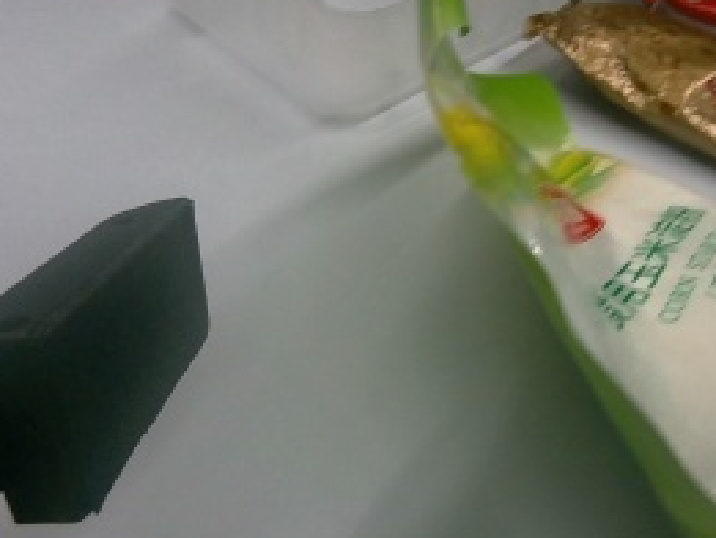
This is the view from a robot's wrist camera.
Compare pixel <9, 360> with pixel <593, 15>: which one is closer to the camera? Pixel <9, 360>
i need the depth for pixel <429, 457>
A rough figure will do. 16 cm
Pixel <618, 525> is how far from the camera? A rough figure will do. 15 cm
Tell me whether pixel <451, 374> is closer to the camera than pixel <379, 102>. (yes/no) Yes
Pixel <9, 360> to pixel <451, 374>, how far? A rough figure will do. 13 cm
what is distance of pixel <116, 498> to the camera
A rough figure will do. 15 cm
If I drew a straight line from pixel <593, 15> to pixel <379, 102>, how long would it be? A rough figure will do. 11 cm
